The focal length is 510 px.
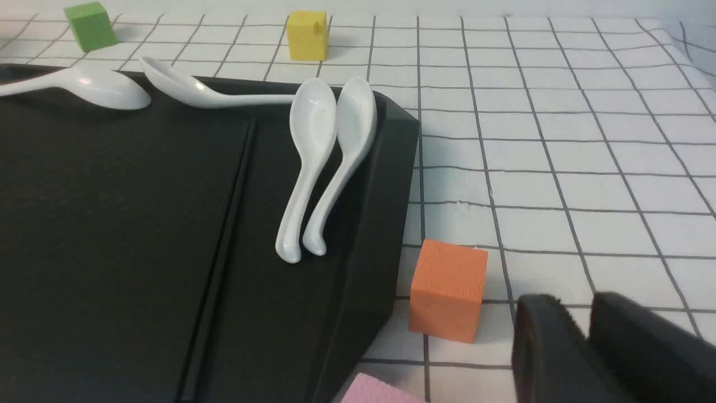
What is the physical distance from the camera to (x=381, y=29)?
1.746 feet

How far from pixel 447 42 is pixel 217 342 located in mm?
374

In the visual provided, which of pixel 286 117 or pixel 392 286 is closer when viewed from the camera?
pixel 392 286

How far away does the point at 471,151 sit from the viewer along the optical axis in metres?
0.382

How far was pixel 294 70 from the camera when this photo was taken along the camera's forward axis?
46.8cm

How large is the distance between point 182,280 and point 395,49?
317 mm

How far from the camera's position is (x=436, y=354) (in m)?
0.261

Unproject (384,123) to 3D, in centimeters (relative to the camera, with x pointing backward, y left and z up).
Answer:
(-35.0, -1.1, 6.0)

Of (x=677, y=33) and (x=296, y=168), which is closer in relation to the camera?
(x=296, y=168)

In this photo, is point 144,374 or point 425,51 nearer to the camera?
point 144,374

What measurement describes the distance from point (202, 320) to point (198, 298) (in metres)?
0.016

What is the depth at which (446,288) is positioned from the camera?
0.794ft

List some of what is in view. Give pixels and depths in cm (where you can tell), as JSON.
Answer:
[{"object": "pink block", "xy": [380, 392]}, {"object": "orange cube", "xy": [447, 287], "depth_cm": 24.2}]

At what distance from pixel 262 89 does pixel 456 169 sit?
18.2 centimetres

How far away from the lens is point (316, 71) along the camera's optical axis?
0.471 metres

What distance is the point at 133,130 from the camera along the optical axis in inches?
15.98

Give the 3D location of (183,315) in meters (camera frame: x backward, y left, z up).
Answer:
(-0.276, 0.100, -0.057)

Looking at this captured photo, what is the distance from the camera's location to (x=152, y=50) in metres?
0.507
